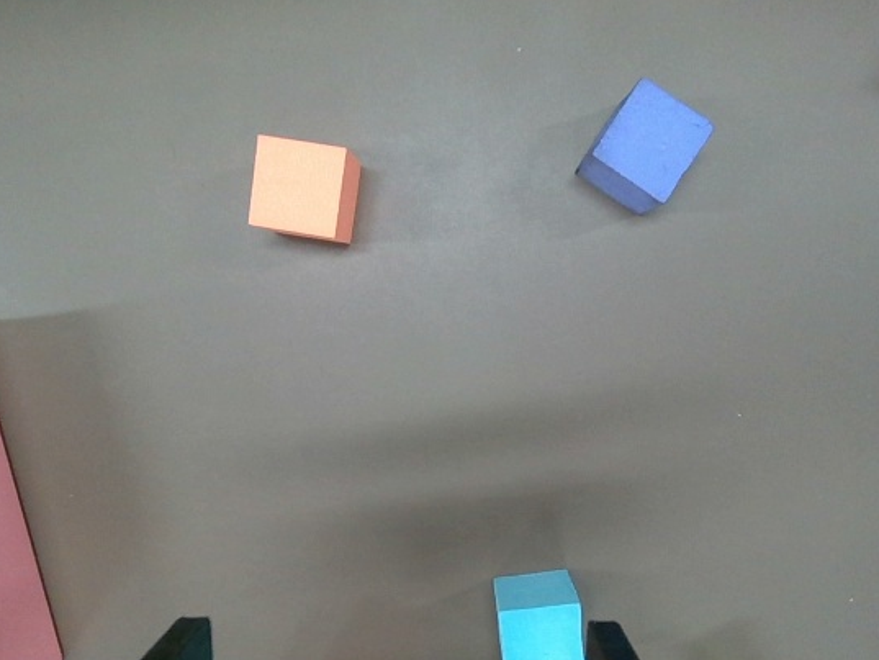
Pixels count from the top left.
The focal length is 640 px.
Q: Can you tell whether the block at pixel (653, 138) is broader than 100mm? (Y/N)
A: N.
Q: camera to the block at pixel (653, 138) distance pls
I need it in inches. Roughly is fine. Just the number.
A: 16
